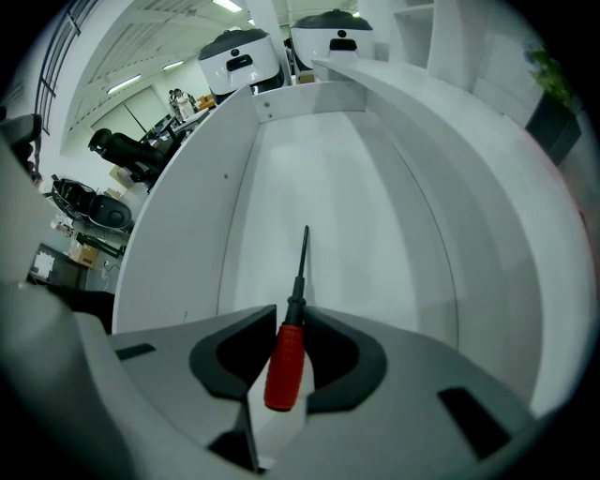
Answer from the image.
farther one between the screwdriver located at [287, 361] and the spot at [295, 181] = the spot at [295, 181]
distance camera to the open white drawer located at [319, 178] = 205 millimetres
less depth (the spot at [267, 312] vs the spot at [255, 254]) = the spot at [267, 312]
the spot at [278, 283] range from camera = 156 millimetres
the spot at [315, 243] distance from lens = 167 millimetres
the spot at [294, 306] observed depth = 114 millimetres
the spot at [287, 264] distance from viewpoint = 163 millimetres
